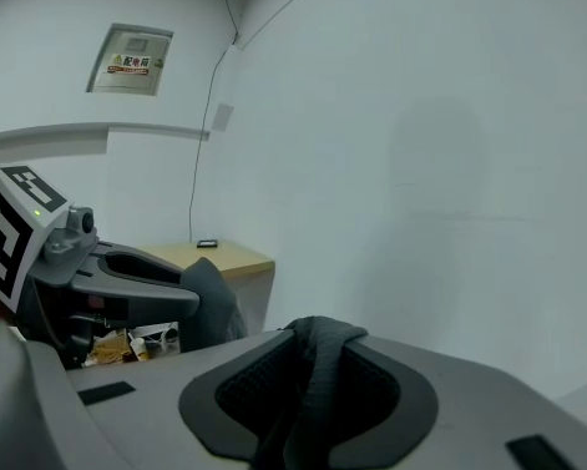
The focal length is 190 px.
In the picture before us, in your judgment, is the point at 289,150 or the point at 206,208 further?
the point at 206,208

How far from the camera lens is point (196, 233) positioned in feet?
4.131

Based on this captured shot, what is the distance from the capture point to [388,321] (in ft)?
1.528

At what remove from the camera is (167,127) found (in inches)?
39.69

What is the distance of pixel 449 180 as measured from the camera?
0.327 metres

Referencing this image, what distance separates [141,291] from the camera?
0.403ft

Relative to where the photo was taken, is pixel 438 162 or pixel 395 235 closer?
pixel 438 162

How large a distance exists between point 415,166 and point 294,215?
46.2 centimetres

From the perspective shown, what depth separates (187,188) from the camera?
1.178m

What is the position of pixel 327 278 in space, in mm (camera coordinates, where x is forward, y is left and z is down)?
(636, -116, 153)

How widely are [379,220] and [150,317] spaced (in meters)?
0.501

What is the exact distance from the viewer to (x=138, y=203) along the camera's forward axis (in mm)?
1017

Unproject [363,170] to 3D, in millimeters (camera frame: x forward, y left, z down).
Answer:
(492, -195, -185)

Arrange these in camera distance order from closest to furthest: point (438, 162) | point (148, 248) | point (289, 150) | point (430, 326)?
point (438, 162), point (430, 326), point (289, 150), point (148, 248)

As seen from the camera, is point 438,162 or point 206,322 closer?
point 206,322

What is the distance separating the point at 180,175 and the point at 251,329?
110.2cm

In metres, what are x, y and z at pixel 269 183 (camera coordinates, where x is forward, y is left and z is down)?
(0.835, 0.109, -0.230)

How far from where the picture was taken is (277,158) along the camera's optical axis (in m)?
0.780

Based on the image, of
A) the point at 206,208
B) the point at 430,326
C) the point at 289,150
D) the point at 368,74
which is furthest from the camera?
the point at 206,208

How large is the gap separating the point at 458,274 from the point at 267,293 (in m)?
0.808

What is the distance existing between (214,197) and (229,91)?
0.745 m

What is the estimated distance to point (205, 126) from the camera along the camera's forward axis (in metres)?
1.123

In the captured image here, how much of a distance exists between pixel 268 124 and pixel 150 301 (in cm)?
89.2
